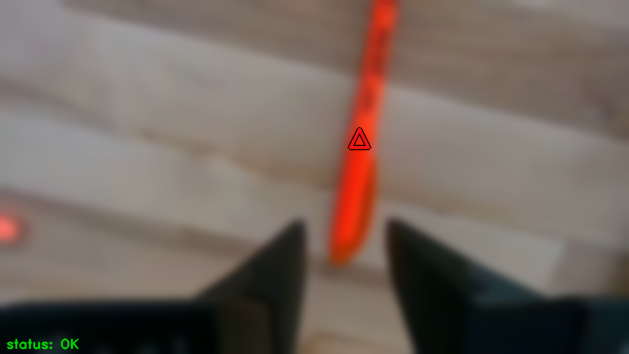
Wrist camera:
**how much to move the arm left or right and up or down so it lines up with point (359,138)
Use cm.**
Right 0.7 centimeters, then up 2.2 centimeters

